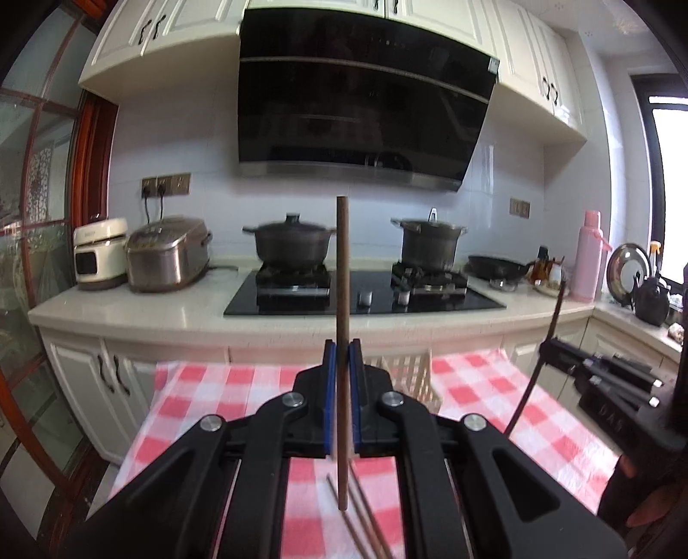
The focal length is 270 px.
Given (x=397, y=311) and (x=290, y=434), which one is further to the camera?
(x=397, y=311)

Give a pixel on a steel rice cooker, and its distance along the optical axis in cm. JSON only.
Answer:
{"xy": [168, 254], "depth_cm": 64.8}

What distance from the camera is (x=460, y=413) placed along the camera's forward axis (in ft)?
1.364

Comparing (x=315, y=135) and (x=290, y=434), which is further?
(x=315, y=135)

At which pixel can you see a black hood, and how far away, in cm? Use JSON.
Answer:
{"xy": [365, 116], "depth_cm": 78.0}

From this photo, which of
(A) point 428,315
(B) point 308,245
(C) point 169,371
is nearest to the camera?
(C) point 169,371

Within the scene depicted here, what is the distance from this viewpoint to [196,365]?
1.692ft

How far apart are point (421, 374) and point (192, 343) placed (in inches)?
18.06

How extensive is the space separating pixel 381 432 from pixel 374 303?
633 millimetres

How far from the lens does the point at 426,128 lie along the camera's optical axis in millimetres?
821

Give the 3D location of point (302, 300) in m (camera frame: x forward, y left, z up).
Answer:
(0.695, 0.106, -0.046)

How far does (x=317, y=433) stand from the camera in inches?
2.64

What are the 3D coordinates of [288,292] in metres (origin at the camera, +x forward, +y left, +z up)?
(0.728, 0.151, -0.025)

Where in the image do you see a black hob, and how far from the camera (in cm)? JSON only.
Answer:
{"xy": [365, 297], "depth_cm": 66.1}

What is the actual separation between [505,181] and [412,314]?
1.062 metres

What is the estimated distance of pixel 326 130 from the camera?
2.635 feet

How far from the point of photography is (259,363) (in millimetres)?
552

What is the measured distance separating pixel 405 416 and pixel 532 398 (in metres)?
0.569

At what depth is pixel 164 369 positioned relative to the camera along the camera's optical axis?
1.602 feet

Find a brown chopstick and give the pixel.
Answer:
[342, 301]

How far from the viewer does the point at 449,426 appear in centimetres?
6.8
